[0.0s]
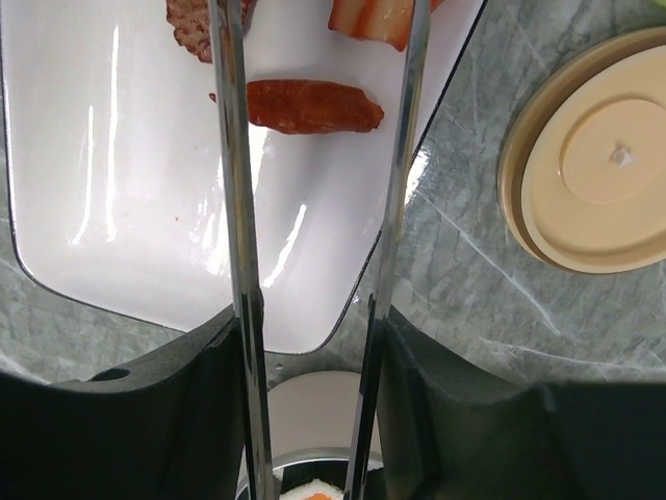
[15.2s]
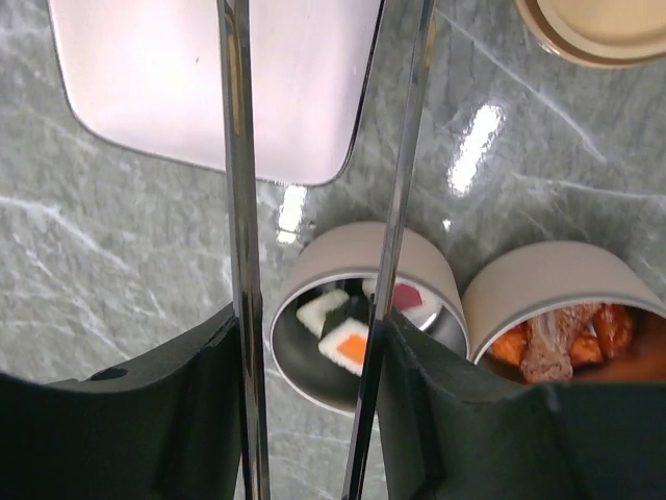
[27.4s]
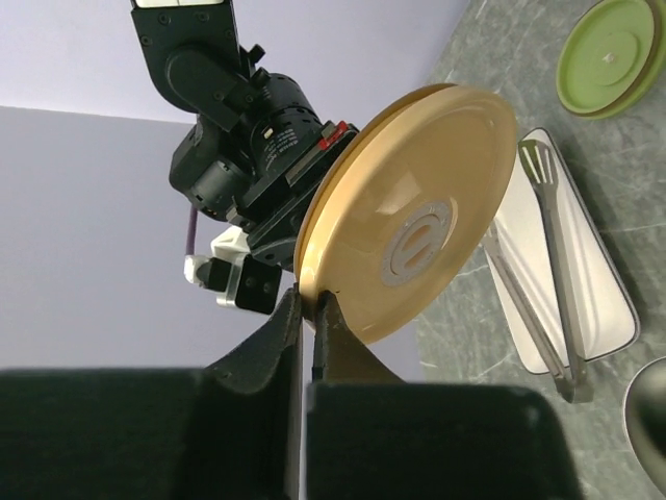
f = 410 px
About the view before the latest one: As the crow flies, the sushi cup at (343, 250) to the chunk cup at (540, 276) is 109 mm.
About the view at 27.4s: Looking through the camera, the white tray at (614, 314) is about 362 mm away.
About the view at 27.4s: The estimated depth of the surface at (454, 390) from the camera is 33 mm.
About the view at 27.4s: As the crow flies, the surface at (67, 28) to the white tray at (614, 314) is 854 mm.
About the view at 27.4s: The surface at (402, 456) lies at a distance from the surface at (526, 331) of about 496 mm.
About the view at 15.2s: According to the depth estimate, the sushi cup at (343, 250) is 227 mm from the camera.
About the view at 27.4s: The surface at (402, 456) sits 30 mm from the camera.
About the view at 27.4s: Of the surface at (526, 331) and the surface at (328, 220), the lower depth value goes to the surface at (328, 220).
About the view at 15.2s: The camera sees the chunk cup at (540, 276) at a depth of 222 mm.
